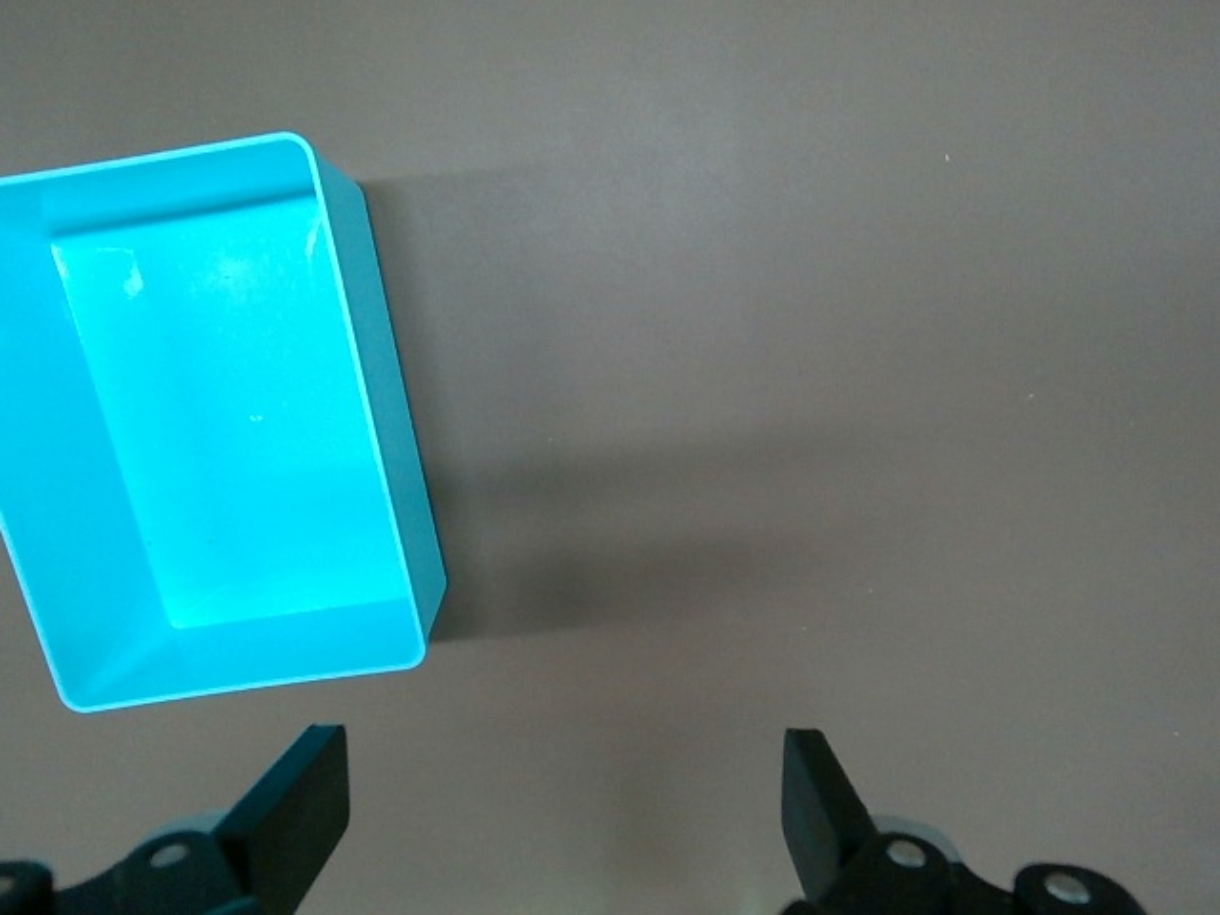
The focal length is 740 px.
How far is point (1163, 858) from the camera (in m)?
0.61
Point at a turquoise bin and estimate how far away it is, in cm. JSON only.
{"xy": [218, 528], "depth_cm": 54.8}
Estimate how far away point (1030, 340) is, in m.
0.51
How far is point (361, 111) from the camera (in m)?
0.48
